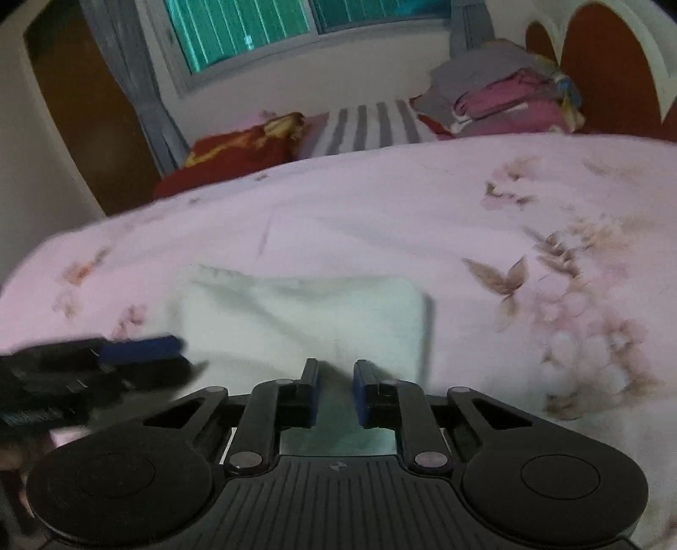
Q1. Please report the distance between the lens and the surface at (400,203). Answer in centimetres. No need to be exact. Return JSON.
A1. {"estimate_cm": 27}

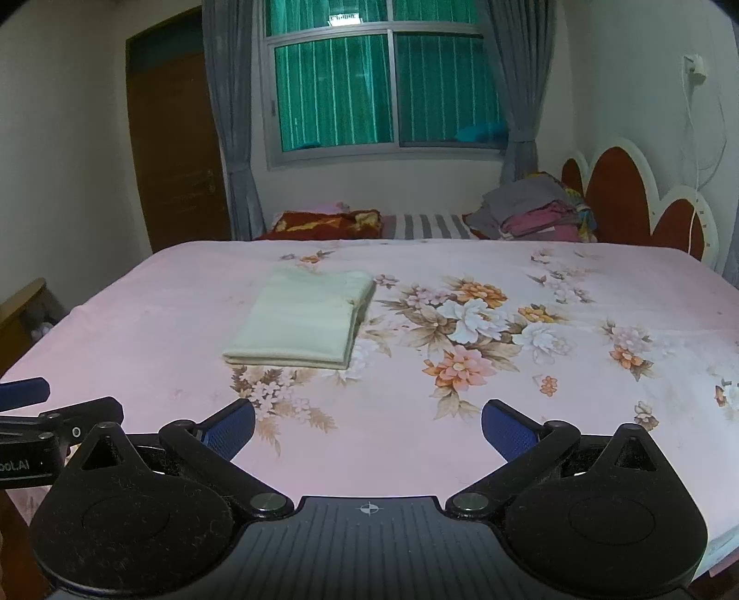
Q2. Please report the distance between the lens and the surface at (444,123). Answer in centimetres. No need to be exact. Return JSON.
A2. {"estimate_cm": 196}

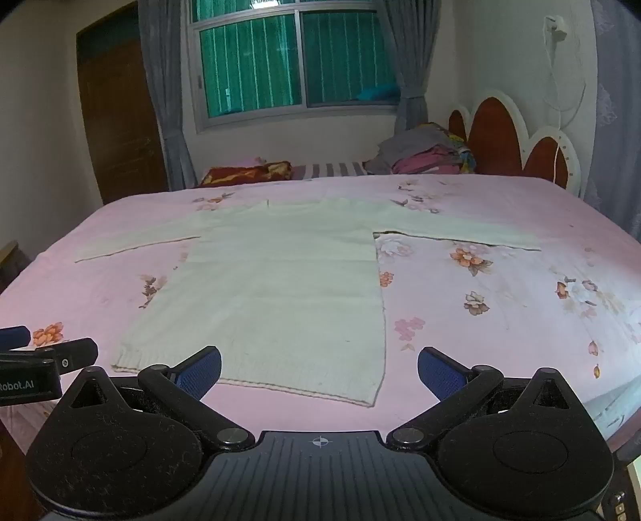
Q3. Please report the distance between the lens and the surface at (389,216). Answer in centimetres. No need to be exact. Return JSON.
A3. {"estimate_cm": 64}

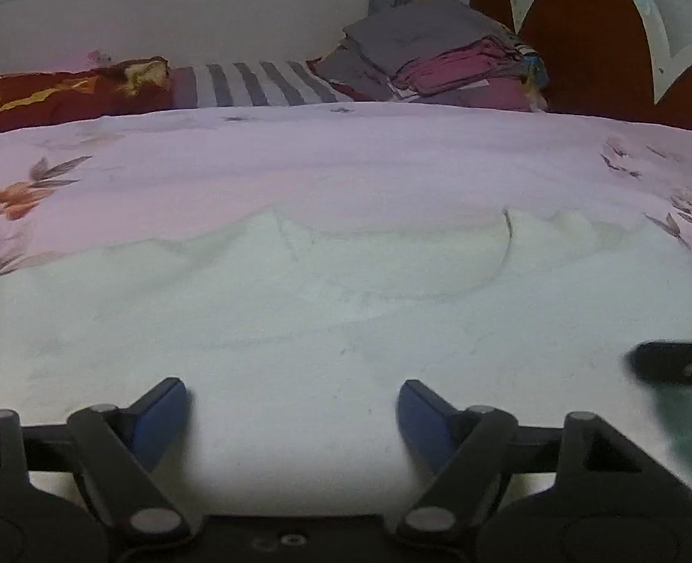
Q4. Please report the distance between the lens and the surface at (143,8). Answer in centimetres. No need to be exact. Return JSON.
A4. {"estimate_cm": 136}

